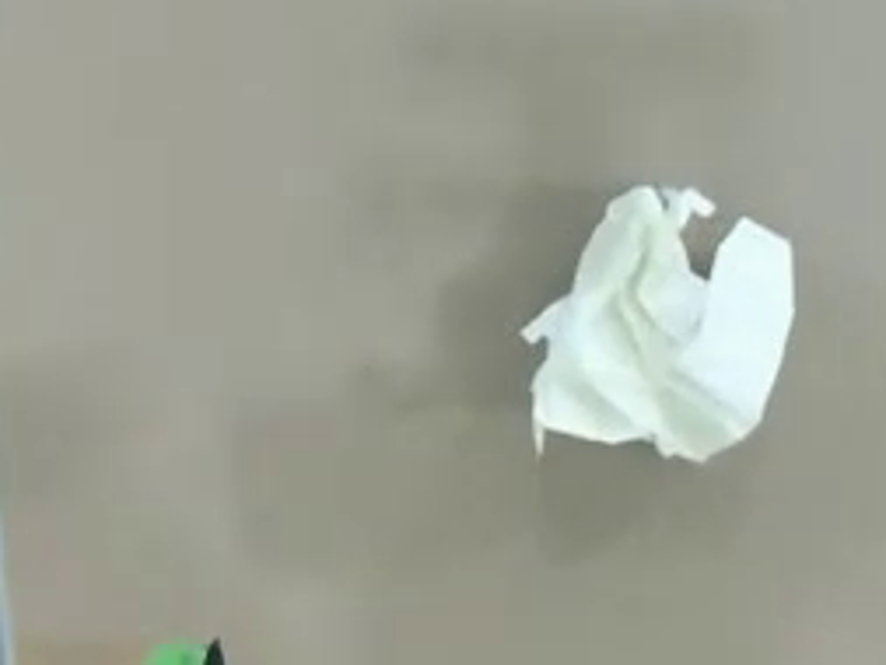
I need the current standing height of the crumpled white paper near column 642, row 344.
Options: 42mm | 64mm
42mm
